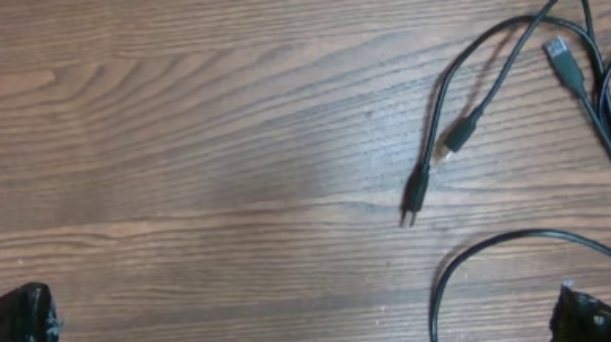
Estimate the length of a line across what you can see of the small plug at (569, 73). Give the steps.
Physical size ≈ 4.8 cm
Edge pixels: (551, 39), (581, 95)
Size in the image = √((581 - 551)² + (95 - 39)²) = 64 px
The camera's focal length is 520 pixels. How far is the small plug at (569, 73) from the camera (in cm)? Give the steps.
Distance = focal length × physical size / size in the image = 520 × 4.8 / 64 = 39.0 cm
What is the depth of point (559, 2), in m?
0.395
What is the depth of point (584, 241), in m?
0.372
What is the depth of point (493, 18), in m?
0.395
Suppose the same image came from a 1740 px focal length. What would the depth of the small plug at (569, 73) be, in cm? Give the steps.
Distance = focal length × physical size / size in the image = 1740 × 4.8 / 64 = 130.5 cm
